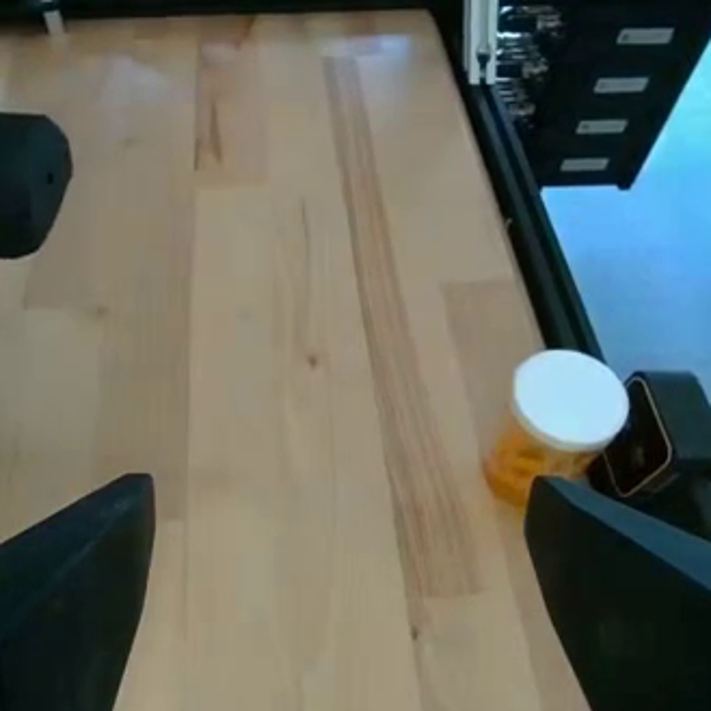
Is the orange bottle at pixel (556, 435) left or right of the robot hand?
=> Right
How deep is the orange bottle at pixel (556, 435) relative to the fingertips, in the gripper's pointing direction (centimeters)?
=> Roughly 15 cm
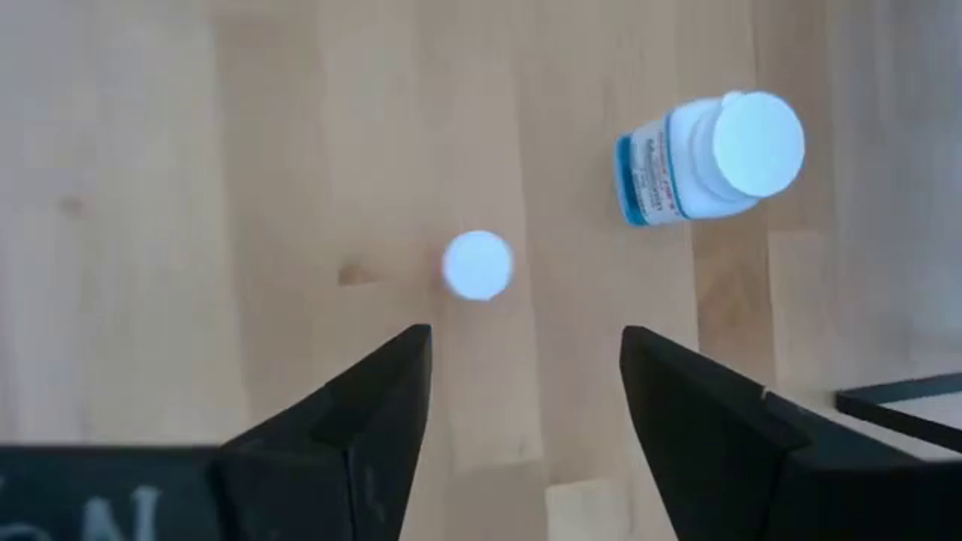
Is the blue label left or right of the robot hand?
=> Right
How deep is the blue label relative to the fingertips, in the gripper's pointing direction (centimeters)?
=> Roughly 12 cm
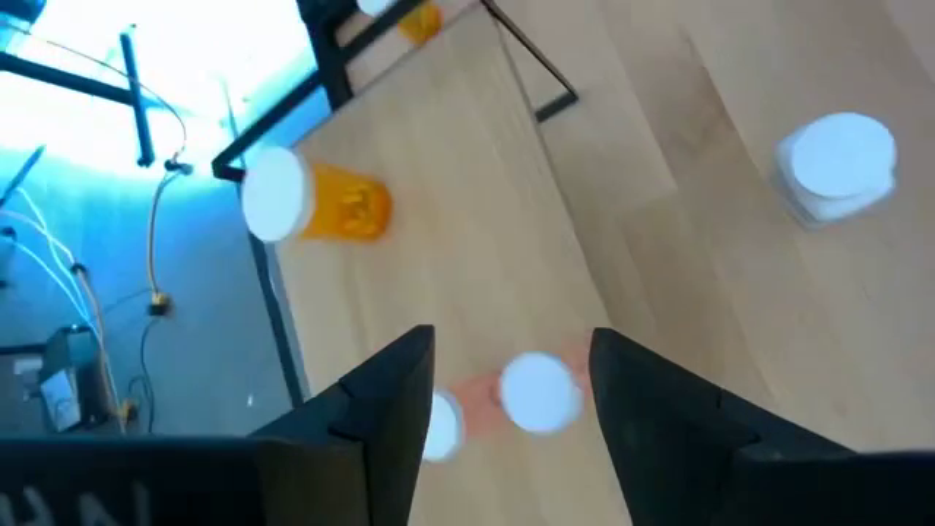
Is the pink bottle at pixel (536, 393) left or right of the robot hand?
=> Right
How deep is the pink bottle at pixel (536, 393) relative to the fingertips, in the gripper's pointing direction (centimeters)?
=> Roughly 4 cm
